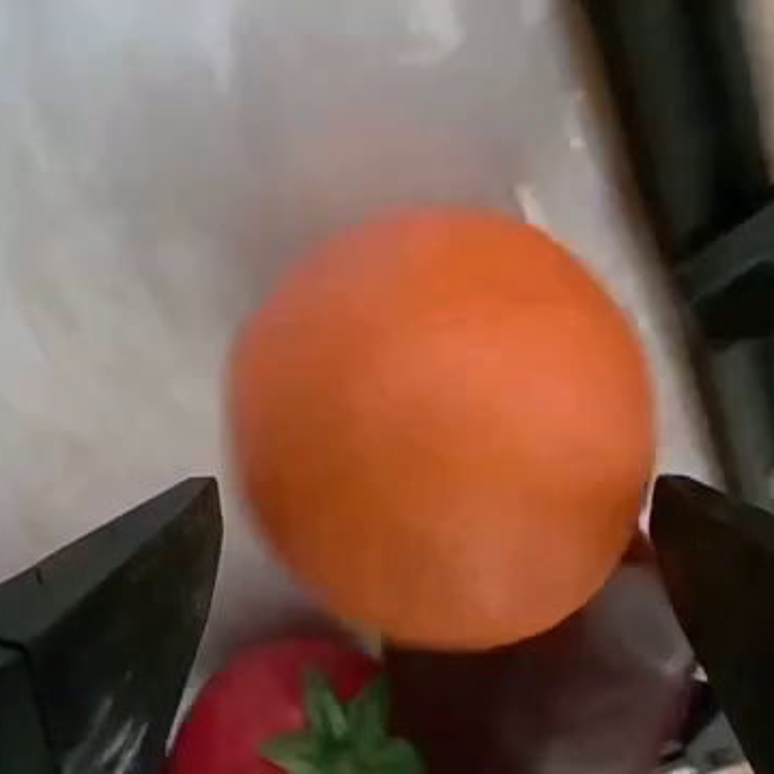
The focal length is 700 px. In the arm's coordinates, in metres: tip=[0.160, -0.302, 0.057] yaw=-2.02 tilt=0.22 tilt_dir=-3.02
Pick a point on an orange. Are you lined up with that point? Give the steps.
Orange: pixel (441, 420)
Where the gripper would land: (438, 509)
Gap right in the image ≈ -0.001 m
Gap up in the image ≈ 0.021 m
Image right, in the arm's axes = (cos(yaw), sin(yaw)) = (cos(-2.02), sin(-2.02)) = (-0.434, -0.901)
Image up, in the arm's axes = (-sin(yaw), cos(yaw)) = (0.901, -0.434)
Move = gap right · image right + gap up · image up = -0.001 · (-0.434, -0.901) + 0.021 · (0.901, -0.434) = (0.019, -0.008) m
New position = tip + move = (0.160, -0.302) + (0.019, -0.008) = (0.179, -0.310) m
Length of the move = √(0.019² + (-0.008)²) = 0.021 m
Lined up (within 0.02 m)? 0.021 ≥ 0.02, so no
